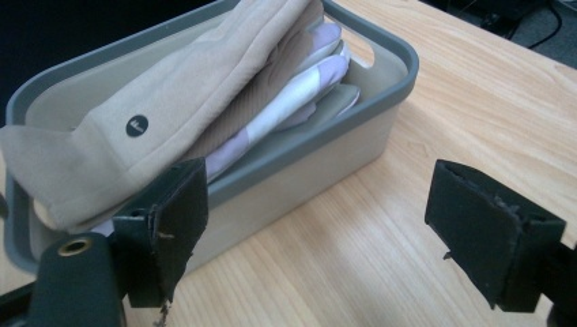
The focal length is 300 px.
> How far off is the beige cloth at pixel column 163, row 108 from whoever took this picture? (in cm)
about 17.8 cm
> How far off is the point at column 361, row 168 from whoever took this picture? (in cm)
about 25.3 cm
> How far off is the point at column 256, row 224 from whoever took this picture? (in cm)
about 21.7 cm
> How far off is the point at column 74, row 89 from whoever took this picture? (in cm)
about 25.6 cm
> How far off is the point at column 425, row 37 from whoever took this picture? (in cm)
about 35.5 cm
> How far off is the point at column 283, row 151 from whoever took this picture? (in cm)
about 16.5 cm
